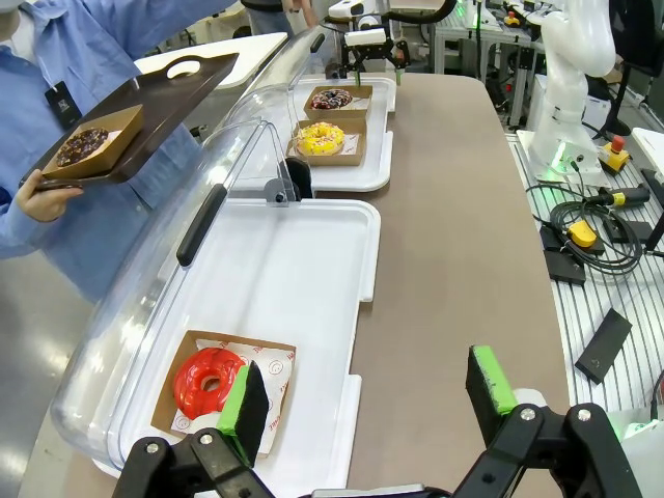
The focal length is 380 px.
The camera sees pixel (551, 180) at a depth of 891 millimeters.
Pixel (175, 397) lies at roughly 377 millimeters from the camera.
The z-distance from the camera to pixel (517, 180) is 665 millimeters.
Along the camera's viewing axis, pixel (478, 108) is 888 millimeters out.
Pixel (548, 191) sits 882 millimeters from the camera.
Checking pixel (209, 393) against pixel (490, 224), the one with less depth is pixel (209, 393).
